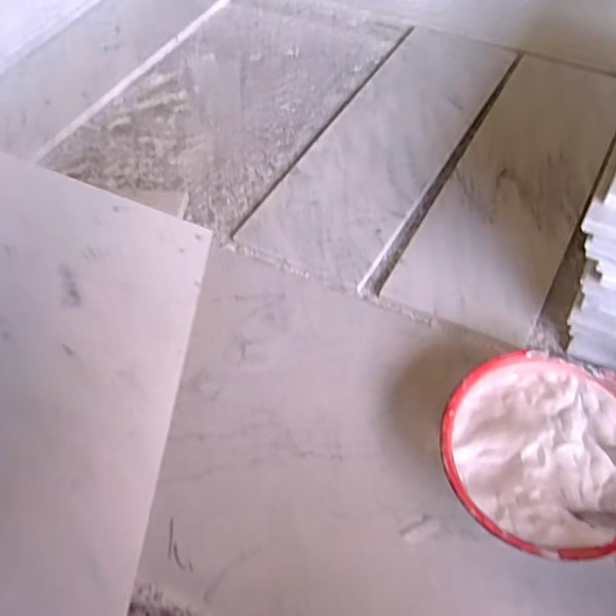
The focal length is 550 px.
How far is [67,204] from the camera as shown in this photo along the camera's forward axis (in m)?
0.42

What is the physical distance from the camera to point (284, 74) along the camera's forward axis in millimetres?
814

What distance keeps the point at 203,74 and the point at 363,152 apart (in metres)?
0.29

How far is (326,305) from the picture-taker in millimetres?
543

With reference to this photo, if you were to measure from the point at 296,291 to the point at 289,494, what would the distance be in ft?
0.69

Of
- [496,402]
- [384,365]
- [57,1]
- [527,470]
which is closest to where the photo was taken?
[527,470]

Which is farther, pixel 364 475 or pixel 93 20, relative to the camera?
pixel 93 20

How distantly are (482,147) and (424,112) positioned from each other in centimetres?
8.9

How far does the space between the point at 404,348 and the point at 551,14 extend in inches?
25.27

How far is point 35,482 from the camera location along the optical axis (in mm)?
350

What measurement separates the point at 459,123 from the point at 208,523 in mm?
550

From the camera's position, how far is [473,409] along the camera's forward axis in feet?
1.38

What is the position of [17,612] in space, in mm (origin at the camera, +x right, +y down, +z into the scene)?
(-168, 180, 323)

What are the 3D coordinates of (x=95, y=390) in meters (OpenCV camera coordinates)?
(-0.140, 0.058, 0.383)

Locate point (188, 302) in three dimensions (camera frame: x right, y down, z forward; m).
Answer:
(-0.088, -0.001, 0.432)

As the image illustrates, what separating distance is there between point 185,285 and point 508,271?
320 mm

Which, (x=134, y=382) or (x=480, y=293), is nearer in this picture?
(x=134, y=382)

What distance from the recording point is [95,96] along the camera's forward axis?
81.4 cm

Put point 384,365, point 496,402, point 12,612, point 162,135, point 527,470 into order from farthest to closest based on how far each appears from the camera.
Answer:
1. point 162,135
2. point 384,365
3. point 496,402
4. point 527,470
5. point 12,612

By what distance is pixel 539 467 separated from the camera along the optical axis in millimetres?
379

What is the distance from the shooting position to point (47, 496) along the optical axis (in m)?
0.35

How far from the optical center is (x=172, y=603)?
15.98 inches

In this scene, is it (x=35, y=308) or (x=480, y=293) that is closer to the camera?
(x=35, y=308)
